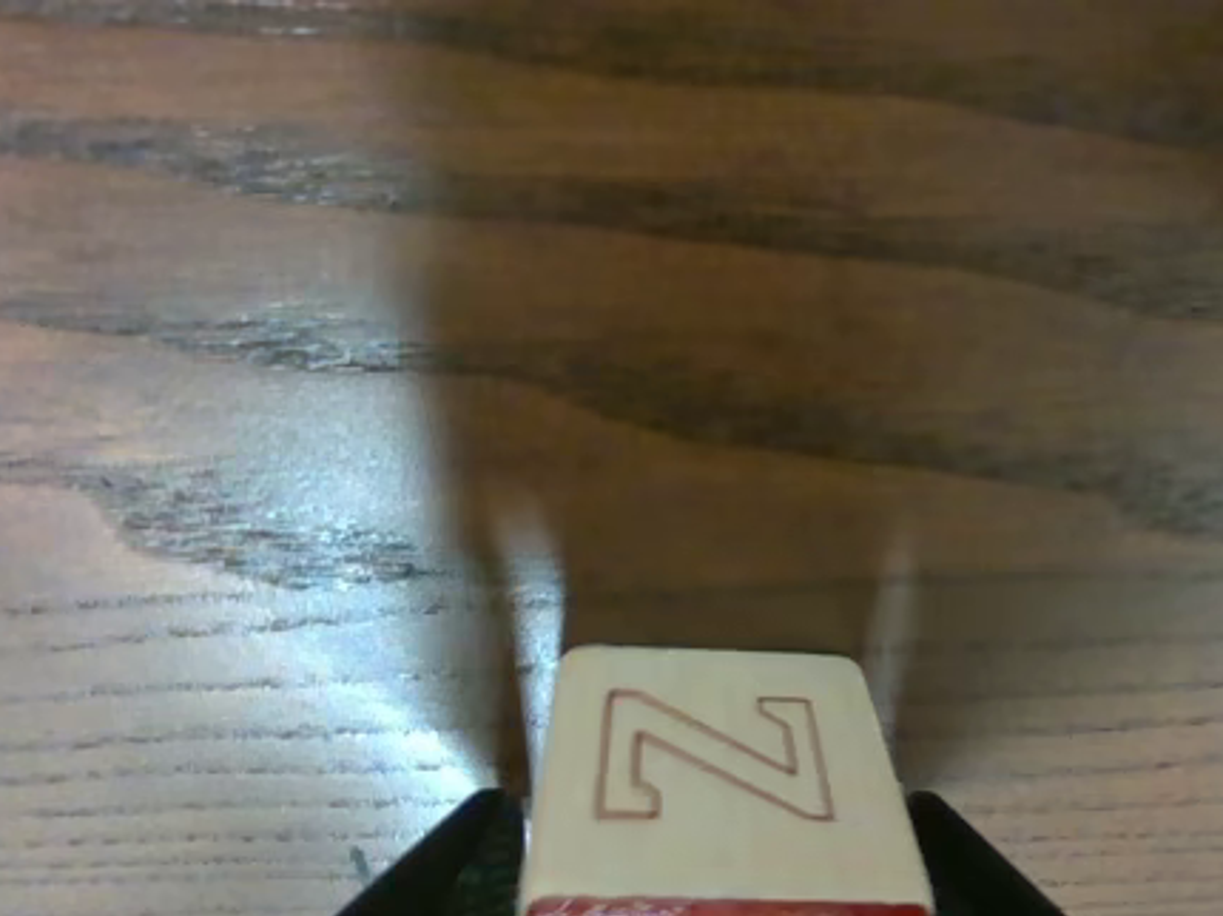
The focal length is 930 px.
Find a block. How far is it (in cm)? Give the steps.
Location: (726, 891)
Endpoints: (530, 836), (911, 836)
Size in the image = 911 - 530 = 381 px
Real size ≈ 3.0 cm
Distance = focal length · real size / size in the image = 930 · 3.0 / 381 = 7.3 cm
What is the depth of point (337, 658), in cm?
9.1
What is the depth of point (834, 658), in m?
0.092
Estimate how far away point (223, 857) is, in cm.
10.2
